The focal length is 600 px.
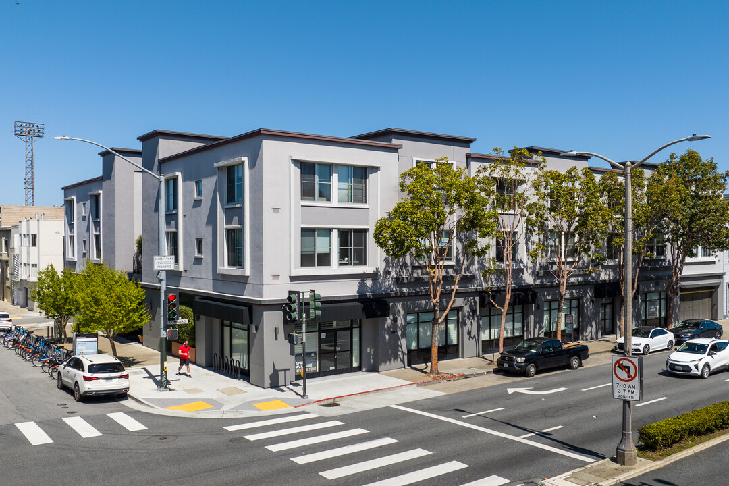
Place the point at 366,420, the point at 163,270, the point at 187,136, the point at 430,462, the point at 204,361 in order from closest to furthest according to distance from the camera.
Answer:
the point at 430,462
the point at 366,420
the point at 163,270
the point at 204,361
the point at 187,136

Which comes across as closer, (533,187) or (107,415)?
(107,415)

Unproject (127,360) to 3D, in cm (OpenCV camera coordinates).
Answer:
(-1340, 663, 3409)

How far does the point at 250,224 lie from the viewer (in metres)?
28.0

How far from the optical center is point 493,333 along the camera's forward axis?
36219 mm

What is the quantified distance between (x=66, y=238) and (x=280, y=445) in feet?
145

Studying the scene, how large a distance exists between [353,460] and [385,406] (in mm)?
7350

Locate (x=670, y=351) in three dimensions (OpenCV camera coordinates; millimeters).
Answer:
(19089, 6756, 37531)

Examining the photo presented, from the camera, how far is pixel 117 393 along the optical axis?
2425cm

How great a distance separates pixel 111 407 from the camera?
2350 cm

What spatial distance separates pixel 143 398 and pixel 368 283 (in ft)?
37.9

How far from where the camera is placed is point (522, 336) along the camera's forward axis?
37.5 metres

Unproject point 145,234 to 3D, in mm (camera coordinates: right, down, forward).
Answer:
(-14125, -544, 38812)

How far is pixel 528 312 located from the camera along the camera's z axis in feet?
123

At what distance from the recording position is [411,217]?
27453 mm

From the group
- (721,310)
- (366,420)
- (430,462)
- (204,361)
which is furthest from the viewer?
(721,310)

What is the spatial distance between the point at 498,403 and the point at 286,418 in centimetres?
832

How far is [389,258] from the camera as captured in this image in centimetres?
3086

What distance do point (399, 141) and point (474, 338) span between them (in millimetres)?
12104

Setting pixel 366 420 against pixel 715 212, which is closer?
pixel 366 420

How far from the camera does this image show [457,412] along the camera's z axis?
73.3 ft

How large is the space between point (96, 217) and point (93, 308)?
1956 cm

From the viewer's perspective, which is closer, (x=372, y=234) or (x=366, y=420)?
(x=366, y=420)
